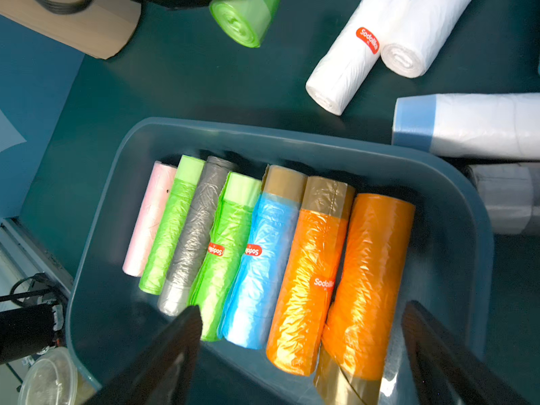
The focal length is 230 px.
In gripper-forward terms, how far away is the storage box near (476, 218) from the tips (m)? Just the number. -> 0.047
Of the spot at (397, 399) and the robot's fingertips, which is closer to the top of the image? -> the robot's fingertips
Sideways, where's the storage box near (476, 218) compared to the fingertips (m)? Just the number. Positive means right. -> +0.098
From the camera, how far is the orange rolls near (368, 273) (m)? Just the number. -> 0.172
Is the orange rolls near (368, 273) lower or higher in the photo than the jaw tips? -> higher
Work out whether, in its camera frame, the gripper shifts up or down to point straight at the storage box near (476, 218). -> up
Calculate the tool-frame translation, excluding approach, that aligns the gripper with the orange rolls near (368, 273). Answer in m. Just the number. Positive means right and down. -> +0.053, +0.040
